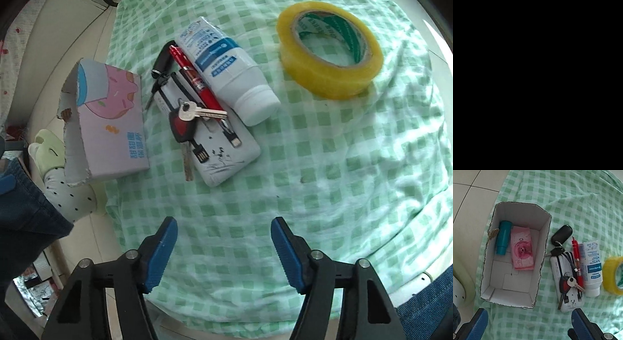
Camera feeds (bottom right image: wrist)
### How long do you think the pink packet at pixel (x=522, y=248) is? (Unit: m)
about 0.096 m

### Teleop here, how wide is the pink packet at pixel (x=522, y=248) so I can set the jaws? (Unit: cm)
about 4.6 cm

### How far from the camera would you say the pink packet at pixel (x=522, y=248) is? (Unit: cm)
about 27.6 cm

